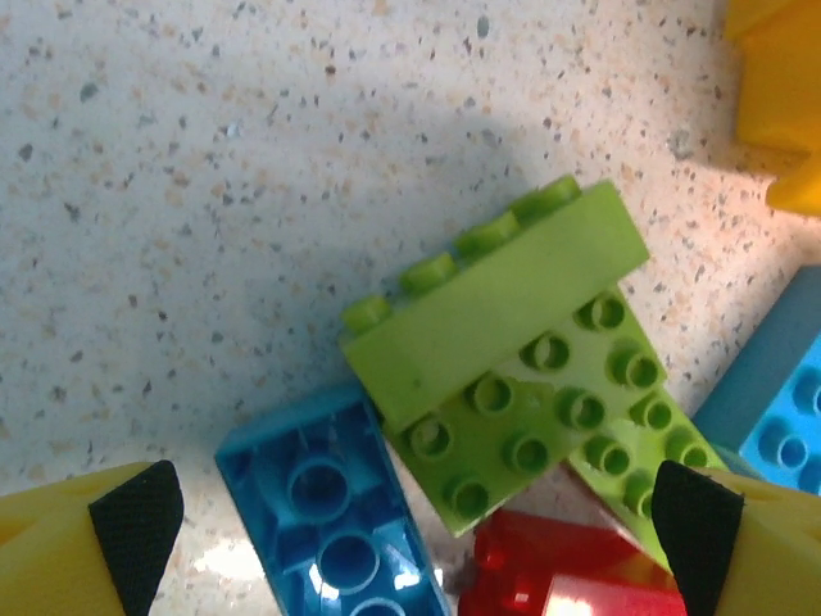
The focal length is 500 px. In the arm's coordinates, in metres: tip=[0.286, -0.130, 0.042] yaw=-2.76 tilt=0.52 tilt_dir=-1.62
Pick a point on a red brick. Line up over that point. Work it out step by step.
Red brick: at (552, 571)
Where the gripper would land: (406, 472)
Gap right in the picture ≈ 0.030 m
Gap up in the picture ≈ -0.021 m
Picture right, in the arm's axes = (cos(yaw), sin(yaw)) = (cos(-2.76), sin(-2.76)) = (-0.928, -0.372)
Picture up, in the arm's axes = (-sin(yaw), cos(yaw)) = (0.372, -0.928)
Move = gap right × picture right + gap up × picture up = 0.030 × (-0.928, -0.372) + (-0.021) × (0.372, -0.928) = (-0.036, 0.008) m
Target = tip + move = (0.286, -0.130) + (-0.036, 0.008) = (0.250, -0.122) m
Distance to move = √((-0.036)² + 0.008²) = 0.037 m
Already lined up (within 0.02 m)? 0.037 ≥ 0.02, so no
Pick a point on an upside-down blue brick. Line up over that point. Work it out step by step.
Upside-down blue brick: at (327, 501)
Where the gripper would land: (406, 472)
Gap right in the picture ≈ -0.016 m
Gap up in the picture ≈ -0.005 m
Picture right, in the arm's axes = (cos(yaw), sin(yaw)) = (cos(-2.76), sin(-2.76)) = (-0.928, -0.372)
Picture up, in the arm's axes = (-sin(yaw), cos(yaw)) = (0.372, -0.928)
Move = gap right × picture right + gap up × picture up = -0.016 × (-0.928, -0.372) + (-0.005) × (0.372, -0.928) = (0.013, 0.011) m
Target = tip + move = (0.286, -0.130) + (0.013, 0.011) = (0.299, -0.119) m
Distance to move = √(0.013² + 0.011²) = 0.017 m
Already lined up (within 0.02 m)? 0.017 < 0.02, so yes
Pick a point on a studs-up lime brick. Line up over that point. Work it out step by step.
Studs-up lime brick: at (552, 422)
Where the gripper would land: (406, 472)
Gap right in the picture ≈ 0.034 m
Gap up in the picture ≈ 0.009 m
Picture right, in the arm's axes = (cos(yaw), sin(yaw)) = (cos(-2.76), sin(-2.76)) = (-0.928, -0.372)
Picture up, in the arm's axes = (-sin(yaw), cos(yaw)) = (0.372, -0.928)
Move = gap right × picture right + gap up × picture up = 0.034 × (-0.928, -0.372) + 0.009 × (0.372, -0.928) = (-0.028, -0.021) m
Target = tip + move = (0.286, -0.130) + (-0.028, -0.021) = (0.258, -0.151) m
Distance to move = √((-0.028)² + (-0.021)²) = 0.035 m
Already lined up (within 0.02 m)? 0.035 ≥ 0.02, so no
